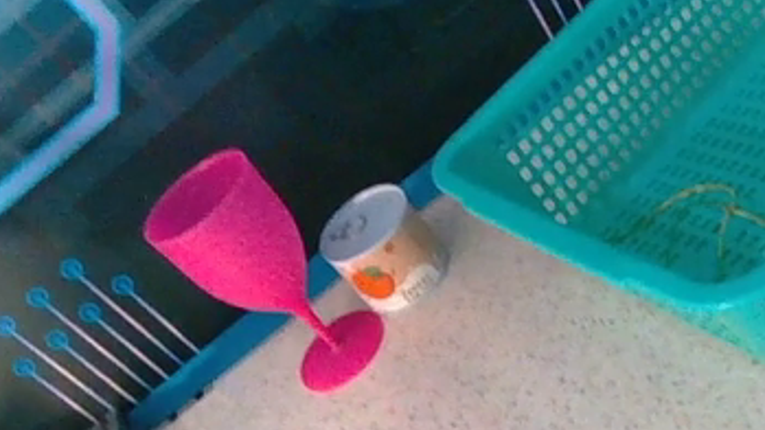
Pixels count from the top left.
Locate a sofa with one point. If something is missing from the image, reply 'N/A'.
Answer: N/A
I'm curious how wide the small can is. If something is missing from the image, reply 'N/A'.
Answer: Roughly 3.6 inches.
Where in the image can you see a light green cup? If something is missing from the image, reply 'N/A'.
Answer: N/A
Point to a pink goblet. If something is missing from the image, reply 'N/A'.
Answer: (x=248, y=268)
